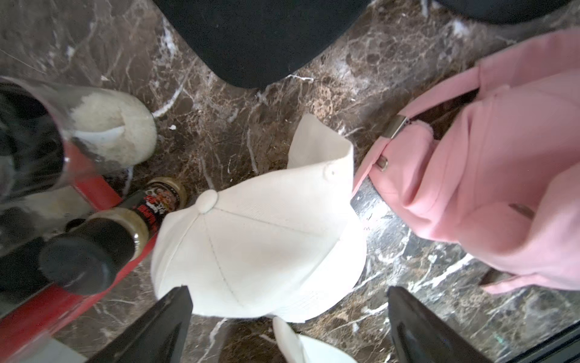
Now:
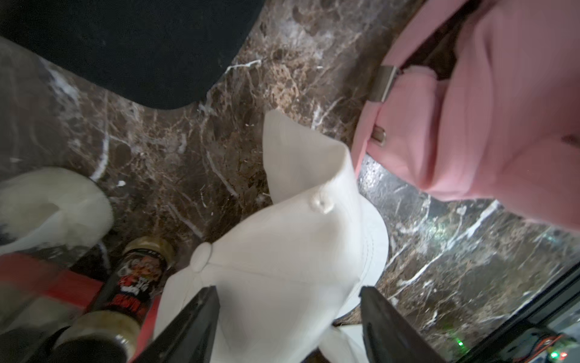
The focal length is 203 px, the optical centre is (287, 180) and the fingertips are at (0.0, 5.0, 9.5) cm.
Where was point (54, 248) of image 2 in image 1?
[97, 156]
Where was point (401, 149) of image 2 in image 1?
[396, 175]
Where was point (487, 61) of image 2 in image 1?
[467, 133]
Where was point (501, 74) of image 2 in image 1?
[474, 144]
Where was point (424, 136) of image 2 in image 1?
[414, 171]
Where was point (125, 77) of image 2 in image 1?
[217, 52]
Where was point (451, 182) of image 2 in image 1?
[426, 206]
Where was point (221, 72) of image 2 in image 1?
[283, 76]
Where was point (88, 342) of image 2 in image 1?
[115, 224]
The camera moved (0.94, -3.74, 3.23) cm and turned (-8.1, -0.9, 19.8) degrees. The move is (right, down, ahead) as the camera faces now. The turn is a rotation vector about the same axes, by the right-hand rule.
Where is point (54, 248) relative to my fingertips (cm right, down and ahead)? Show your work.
Match in image 1: (97, 156)
Lens distortion: small, but non-square pixels can throw off triangulation
Depth by eye ≈ 13.9 cm
Right of the camera ≈ -16.0 cm
Down from the camera ≈ 4.4 cm
From the fingertips = (right, down, depth) − fingertips = (-16.0, 4.4, 13.9) − (0.0, 5.0, 9.5) = (-16.0, -0.6, 4.4) cm
Between the fingers? no
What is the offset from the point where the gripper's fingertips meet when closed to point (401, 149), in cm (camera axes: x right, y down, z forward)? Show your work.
Match in image 1: (396, 175)
Lens distortion: small
With the camera's turn undone = (396, 175) rotated by (8.1, 0.9, -19.8) degrees = (390, 108)
Parallax in y = 108 − 149 = -41 px
Pixels from centre = 108 − 180 = -72 px
Depth = (focal length × move down − pixels from centre × move ahead) / parallax = (203 × (-3.74) − (-72) × 3.23) / (-41) = (-759.22 − (-232.56)) / (-41) = -526.66 / (-41) = 12.8 cm
Right of the camera ≈ 7.2 cm
Down from the camera ≈ -1.8 cm
From the fingertips = (right, down, depth) − fingertips = (7.2, -1.8, 12.8) − (0.0, 5.0, 9.5) = (7.2, -6.8, 3.3) cm
Between the fingers? no
